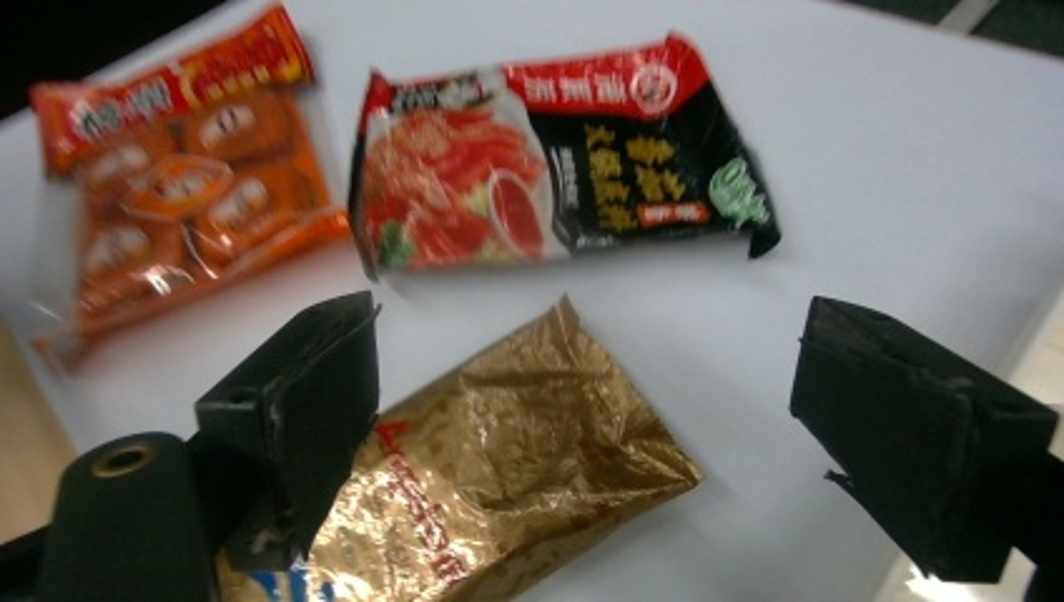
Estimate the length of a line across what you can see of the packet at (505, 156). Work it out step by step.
True span ~ 19.7 cm
Endpoints: (355, 164), (741, 144)
Span in pixels = sqrt((741 - 355)**2 + (164 - 144)**2) = 387 px
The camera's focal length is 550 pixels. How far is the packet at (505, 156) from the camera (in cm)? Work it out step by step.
Depth = focal length * true span / span in pixels = 550 * 19.7 / 387 = 28.0 cm
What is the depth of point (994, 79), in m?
0.309
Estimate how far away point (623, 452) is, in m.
0.201
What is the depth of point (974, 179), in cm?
27.1
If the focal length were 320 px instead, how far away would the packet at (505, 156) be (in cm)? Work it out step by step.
Depth = focal length * true span / span in pixels = 320 * 19.7 / 387 = 16.3 cm
